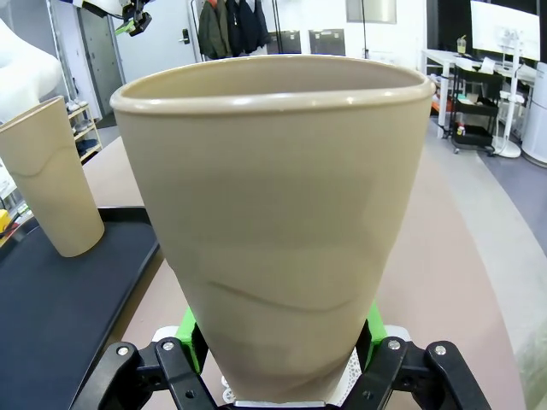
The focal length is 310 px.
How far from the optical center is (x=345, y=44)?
3263 mm

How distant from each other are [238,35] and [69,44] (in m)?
2.607

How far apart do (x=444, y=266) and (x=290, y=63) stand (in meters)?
0.200

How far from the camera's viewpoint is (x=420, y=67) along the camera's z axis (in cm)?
321.8

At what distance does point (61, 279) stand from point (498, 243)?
1769mm

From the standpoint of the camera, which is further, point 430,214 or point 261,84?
point 430,214

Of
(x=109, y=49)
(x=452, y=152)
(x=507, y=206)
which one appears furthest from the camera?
(x=109, y=49)

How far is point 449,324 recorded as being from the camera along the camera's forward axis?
18.0 centimetres

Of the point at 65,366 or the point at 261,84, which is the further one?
the point at 65,366

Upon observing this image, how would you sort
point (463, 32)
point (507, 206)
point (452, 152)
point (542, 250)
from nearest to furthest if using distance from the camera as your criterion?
point (542, 250)
point (507, 206)
point (452, 152)
point (463, 32)

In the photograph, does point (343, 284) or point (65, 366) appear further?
point (65, 366)

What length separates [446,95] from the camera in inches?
84.53

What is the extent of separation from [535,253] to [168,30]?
4.295 meters

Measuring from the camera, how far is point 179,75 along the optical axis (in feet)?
0.305

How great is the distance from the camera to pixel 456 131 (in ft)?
6.894

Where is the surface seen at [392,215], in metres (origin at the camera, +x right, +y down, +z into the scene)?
(0.029, 0.000, 0.073)

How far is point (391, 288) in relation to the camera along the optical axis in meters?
0.214

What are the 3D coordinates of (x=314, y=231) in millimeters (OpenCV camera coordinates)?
(8, 4, 65)

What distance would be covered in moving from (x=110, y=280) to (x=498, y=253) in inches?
65.05

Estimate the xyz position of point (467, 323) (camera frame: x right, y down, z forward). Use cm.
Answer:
(13.4, 7.5, 17.6)

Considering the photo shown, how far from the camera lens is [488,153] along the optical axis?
6.862 feet

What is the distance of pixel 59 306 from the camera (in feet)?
0.745

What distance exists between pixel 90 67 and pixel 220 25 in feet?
8.283
